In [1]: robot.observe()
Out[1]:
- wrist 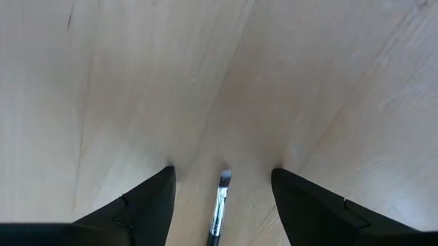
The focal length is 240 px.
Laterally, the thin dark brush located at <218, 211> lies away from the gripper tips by 3 millimetres left.
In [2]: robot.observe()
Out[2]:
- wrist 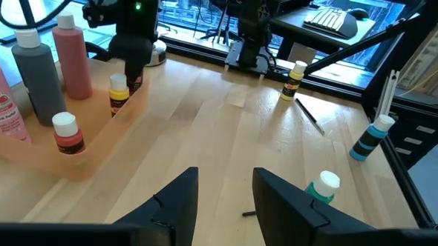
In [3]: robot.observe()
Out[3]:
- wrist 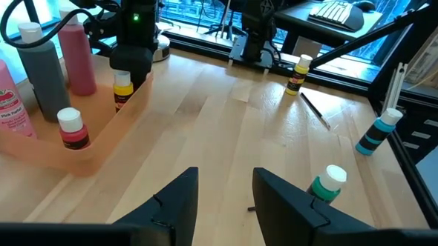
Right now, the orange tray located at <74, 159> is 290 millimetres from the gripper tips.
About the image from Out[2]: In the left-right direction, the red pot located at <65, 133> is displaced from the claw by 189 millimetres left.
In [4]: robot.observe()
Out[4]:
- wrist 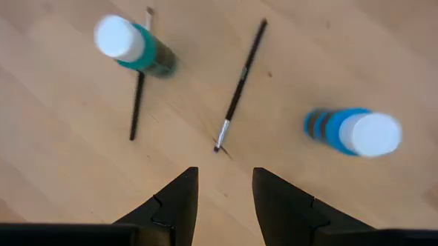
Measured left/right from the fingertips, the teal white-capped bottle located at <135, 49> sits 56 millimetres left.
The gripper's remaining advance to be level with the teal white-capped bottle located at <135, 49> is 77 millimetres.
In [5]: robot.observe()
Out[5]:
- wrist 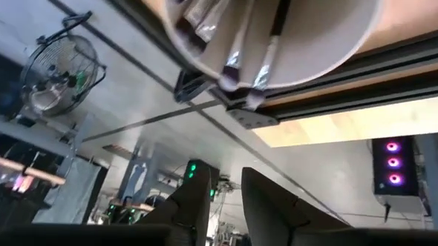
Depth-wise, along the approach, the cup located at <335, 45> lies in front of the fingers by 19 millimetres.
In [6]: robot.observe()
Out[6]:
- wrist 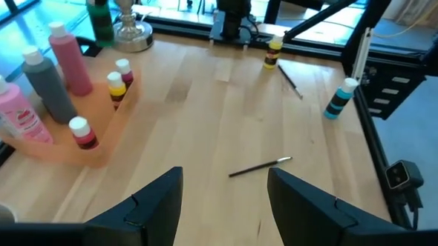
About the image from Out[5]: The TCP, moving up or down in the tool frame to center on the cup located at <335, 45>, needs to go 57 millimetres up.
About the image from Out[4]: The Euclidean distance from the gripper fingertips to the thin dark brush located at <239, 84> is 153 millimetres.
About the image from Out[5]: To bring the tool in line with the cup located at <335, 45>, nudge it right.
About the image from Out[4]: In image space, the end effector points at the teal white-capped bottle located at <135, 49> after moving up.
